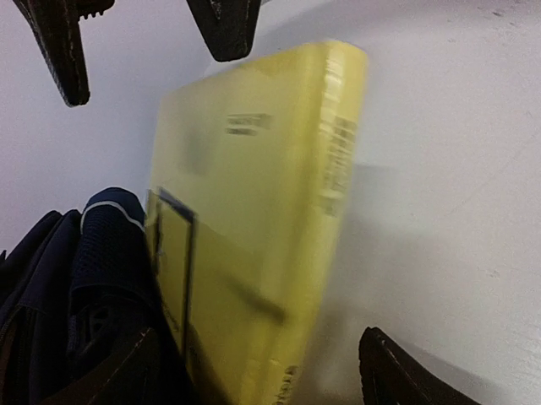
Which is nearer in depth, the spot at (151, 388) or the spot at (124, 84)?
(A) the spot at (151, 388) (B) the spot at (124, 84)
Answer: A
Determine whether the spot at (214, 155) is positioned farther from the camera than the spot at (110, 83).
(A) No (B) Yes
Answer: A
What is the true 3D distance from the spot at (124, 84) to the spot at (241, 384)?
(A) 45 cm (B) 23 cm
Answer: A
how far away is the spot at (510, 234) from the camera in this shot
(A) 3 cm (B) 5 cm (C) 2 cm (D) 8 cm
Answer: D
